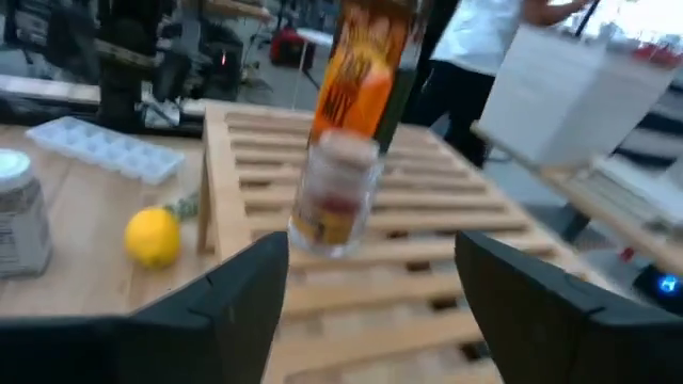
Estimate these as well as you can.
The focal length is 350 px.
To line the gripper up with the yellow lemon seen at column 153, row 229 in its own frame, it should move 19.3 cm left and 9.9 cm down.
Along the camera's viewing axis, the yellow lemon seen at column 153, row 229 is 33.5 cm out.
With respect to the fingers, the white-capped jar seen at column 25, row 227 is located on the left.
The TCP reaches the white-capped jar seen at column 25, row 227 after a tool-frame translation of 26.8 cm left, 7.2 cm down and 15.5 cm forward.
